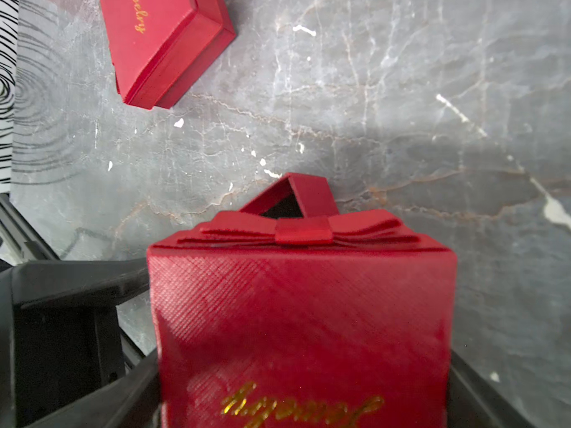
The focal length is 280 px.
fingers to the red jewelry box located at (164,9) forward along the gripper's pointing direction - 121 mm
the red jewelry box located at (164,9) side relative to gripper (left/right) - left
required vertical TCP shift to the red jewelry box located at (164,9), wrist frame - 104 mm up
